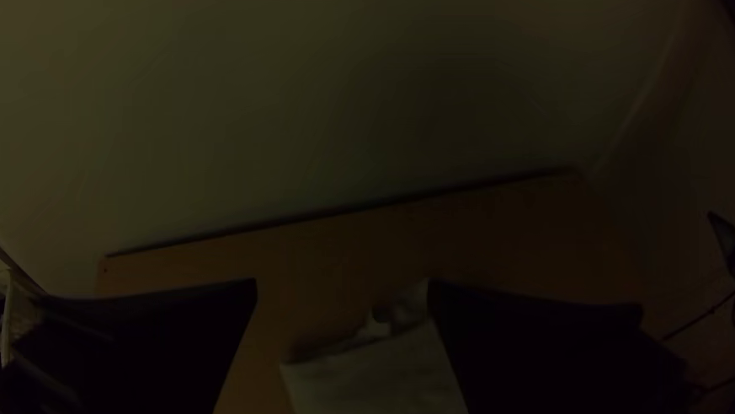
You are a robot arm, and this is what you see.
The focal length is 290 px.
[request] Pick the nearer of point column 188, row 263 and point column 432, row 45.
A. point column 188, row 263 B. point column 432, row 45
[reply] B
[request] Point column 337, row 77 is how far from point column 188, row 263?
A. 393 cm B. 180 cm C. 82 cm D. 37 cm
[reply] D
[request] How much more depth does point column 310, row 287 have than point column 337, row 77?
A. 3 cm B. 11 cm C. 22 cm D. 5 cm
[reply] B
[request] What's the depth of point column 336, row 47 in this frame?
A. 11 cm B. 17 cm C. 28 cm D. 7 cm
[reply] C
[request] Is point column 321, row 99 less than 20 cm out from the lens?
A. Yes B. No
[reply] B
